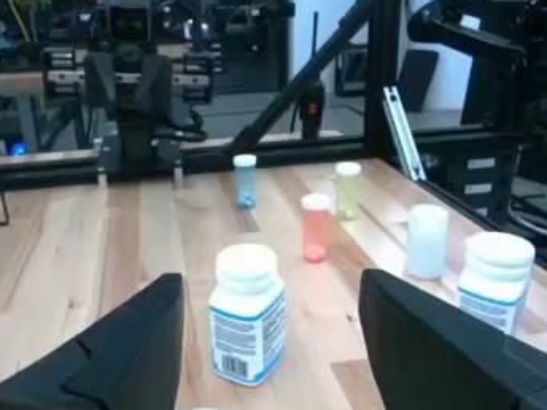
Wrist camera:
Please estimate the fingertips' distance from the white bottle at pixel (247, 296). Answer in cm. Digits only.
21.2
